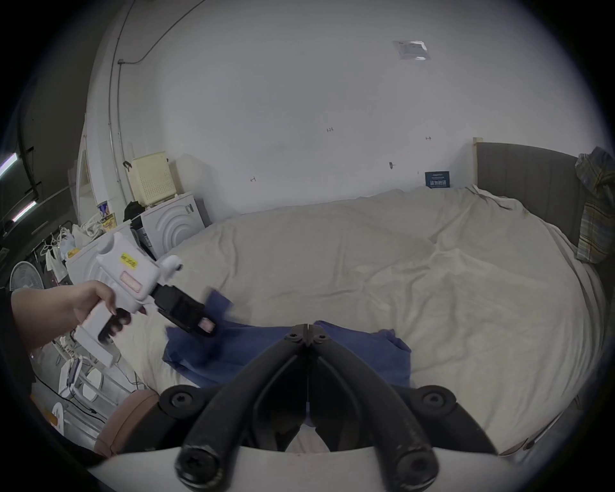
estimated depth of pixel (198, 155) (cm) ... 131.6
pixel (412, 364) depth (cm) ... 20.3
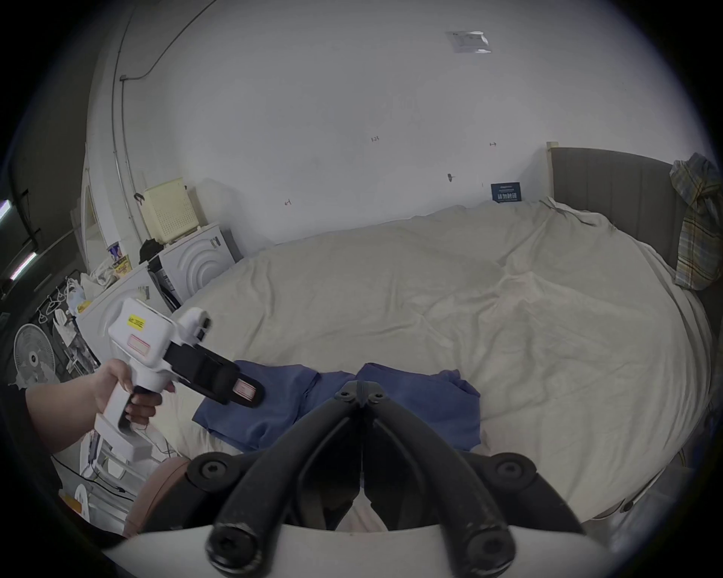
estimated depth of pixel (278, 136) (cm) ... 102.3
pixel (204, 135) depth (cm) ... 106.0
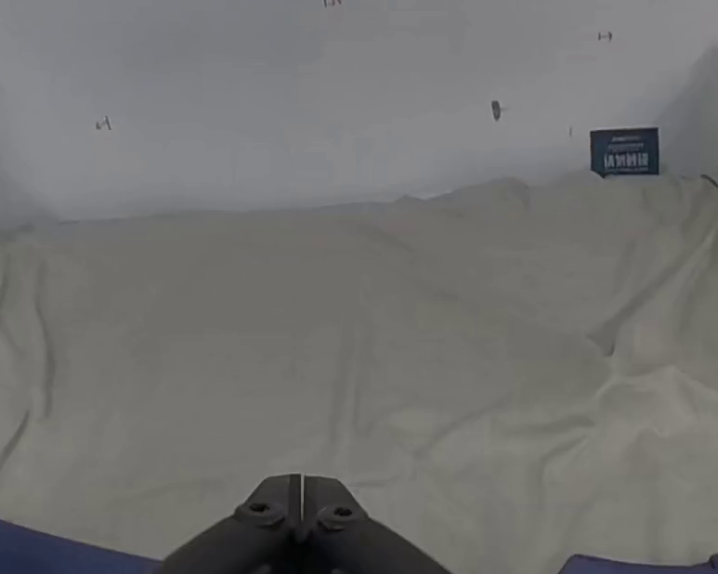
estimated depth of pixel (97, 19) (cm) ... 110.6
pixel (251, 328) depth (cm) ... 64.9
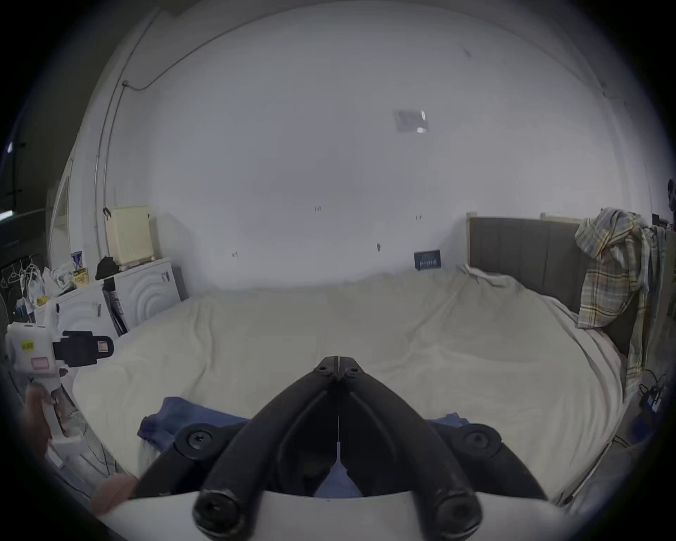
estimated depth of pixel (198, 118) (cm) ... 105.3
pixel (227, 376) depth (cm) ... 44.0
